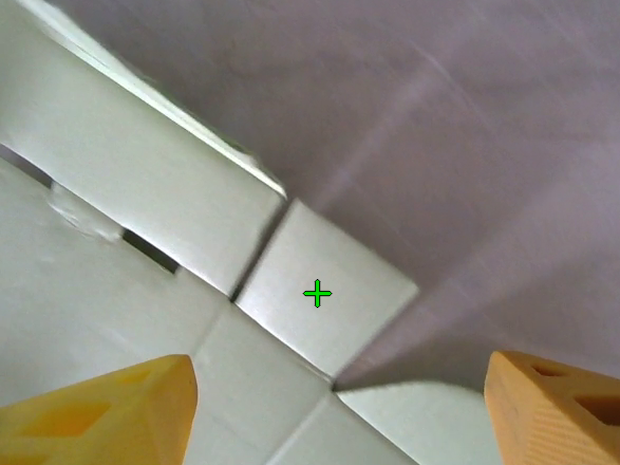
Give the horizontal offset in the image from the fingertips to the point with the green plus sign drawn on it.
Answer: left 0.6 cm
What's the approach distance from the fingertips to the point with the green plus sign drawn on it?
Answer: 3.0 cm
